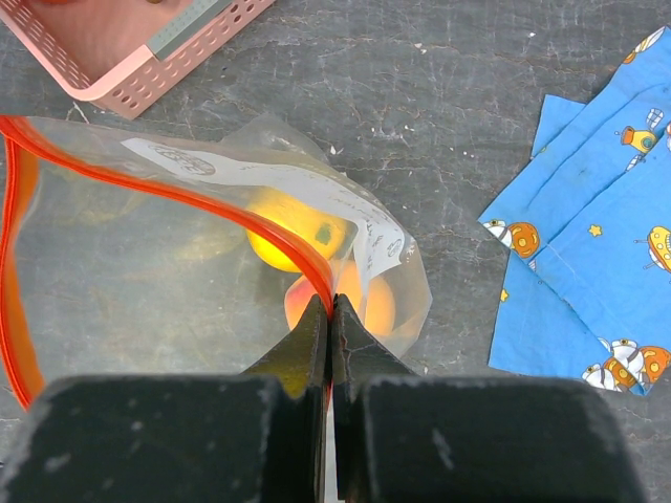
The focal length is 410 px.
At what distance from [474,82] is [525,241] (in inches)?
6.23

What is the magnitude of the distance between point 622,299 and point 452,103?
246 mm

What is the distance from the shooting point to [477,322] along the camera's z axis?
38.6cm

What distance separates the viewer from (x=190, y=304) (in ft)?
1.229

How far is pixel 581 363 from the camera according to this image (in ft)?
1.273

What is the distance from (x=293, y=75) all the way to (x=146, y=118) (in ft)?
0.461

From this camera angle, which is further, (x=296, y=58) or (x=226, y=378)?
(x=296, y=58)

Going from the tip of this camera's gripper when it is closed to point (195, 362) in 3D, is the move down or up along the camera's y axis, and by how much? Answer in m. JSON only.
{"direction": "down", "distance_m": 0.084}

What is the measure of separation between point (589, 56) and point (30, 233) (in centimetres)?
55.0

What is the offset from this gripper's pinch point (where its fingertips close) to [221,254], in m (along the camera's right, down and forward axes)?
(-0.102, -0.016, 0.226)

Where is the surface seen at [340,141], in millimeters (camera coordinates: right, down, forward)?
(5, -103, 380)

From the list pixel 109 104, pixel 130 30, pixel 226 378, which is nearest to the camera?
pixel 226 378

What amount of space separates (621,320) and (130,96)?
479 mm

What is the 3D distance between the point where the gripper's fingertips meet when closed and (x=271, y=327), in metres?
0.241

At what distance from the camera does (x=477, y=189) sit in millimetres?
386

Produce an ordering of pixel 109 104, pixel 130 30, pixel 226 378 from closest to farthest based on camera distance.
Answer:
pixel 226 378 → pixel 109 104 → pixel 130 30

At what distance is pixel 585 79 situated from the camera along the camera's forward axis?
390mm

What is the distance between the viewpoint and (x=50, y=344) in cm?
36.9

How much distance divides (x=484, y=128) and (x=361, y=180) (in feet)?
0.421

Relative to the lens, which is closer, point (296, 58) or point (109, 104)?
point (109, 104)

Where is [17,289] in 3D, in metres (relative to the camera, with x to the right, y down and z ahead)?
(-0.289, 0.034, 0.368)

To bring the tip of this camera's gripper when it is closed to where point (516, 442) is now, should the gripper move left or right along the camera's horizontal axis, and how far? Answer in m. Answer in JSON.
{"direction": "right", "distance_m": 0.016}

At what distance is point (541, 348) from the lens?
38.6 centimetres

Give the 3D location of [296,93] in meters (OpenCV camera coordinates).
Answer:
(-0.036, -0.148, 0.379)

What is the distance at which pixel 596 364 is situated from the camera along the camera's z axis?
1.275ft

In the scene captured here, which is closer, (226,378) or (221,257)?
(226,378)

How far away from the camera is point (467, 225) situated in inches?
15.17
